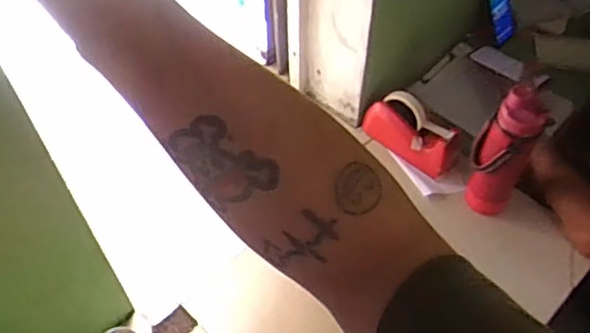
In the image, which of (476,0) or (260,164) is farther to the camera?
(476,0)

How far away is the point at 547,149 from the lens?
3.791 feet

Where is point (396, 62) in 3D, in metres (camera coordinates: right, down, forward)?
(0.222, -0.228, 1.263)

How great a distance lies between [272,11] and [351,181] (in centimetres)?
94.9

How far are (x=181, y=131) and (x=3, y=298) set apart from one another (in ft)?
1.76

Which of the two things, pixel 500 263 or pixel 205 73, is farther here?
pixel 500 263

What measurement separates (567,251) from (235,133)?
92.5 cm

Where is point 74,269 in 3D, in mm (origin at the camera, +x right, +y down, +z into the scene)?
(-294, 137, 769)

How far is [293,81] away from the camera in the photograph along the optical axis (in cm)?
124.6

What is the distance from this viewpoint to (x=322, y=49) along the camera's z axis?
44.01 inches

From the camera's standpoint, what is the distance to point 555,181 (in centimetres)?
118.1

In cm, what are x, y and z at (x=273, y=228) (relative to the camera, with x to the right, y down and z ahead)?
(-1.1, 3.2, 30.2)

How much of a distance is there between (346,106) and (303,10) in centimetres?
22.1

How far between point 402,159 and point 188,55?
929 millimetres

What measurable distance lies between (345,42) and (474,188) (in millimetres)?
372

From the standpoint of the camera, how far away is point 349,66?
109.8 centimetres

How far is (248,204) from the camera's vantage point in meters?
0.30

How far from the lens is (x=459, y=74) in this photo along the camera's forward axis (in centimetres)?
133.4

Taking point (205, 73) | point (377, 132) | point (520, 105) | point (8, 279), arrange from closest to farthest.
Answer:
point (205, 73) → point (8, 279) → point (520, 105) → point (377, 132)

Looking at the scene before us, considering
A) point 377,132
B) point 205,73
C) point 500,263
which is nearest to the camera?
point 205,73

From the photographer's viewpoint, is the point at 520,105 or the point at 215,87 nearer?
the point at 215,87

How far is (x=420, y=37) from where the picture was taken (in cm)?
125.4

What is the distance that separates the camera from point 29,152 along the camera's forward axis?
602mm
